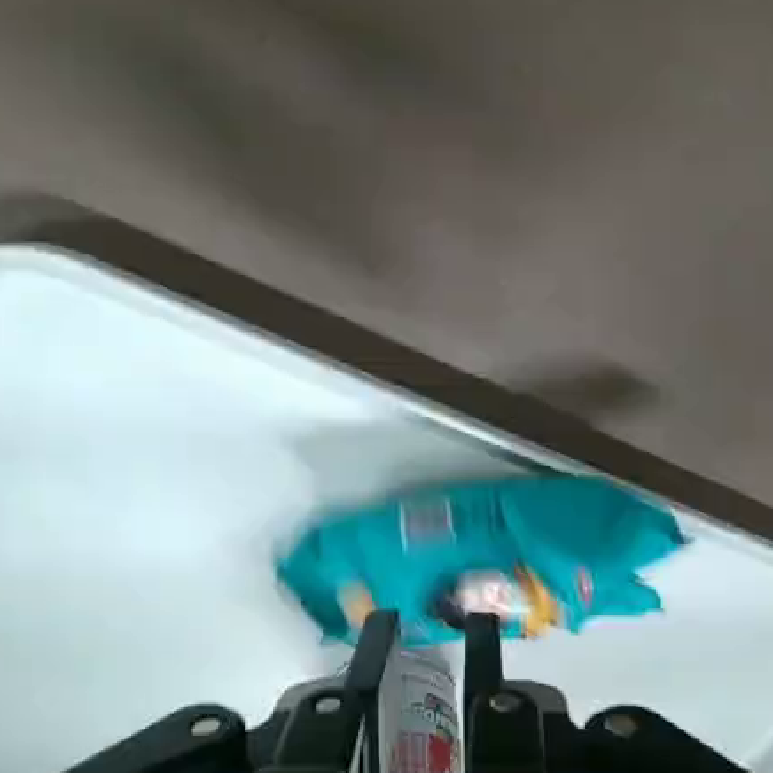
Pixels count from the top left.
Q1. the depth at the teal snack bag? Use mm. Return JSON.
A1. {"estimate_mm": 197}

